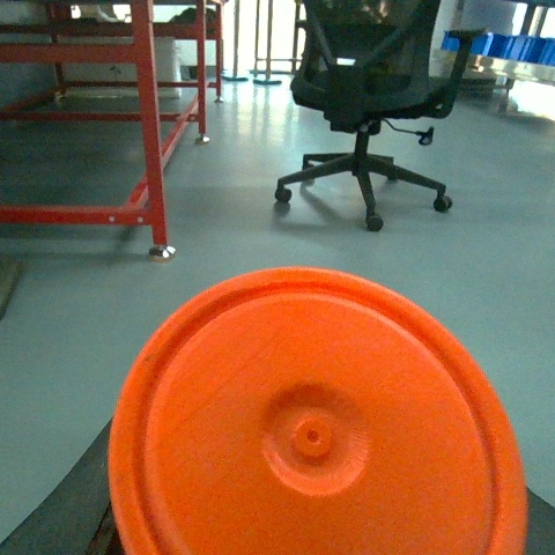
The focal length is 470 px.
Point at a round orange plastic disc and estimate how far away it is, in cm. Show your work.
Pixel: (303, 415)
Endpoints: (116, 411), (504, 411)
Size in the image = 504 - 116 = 388 px
Actual size: about 5.3 cm
Distance = focal length * actual size / size in the image = 470 * 5.3 / 388 = 6.4 cm
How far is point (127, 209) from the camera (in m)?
1.342
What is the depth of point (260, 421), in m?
0.065
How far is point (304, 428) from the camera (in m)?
0.064
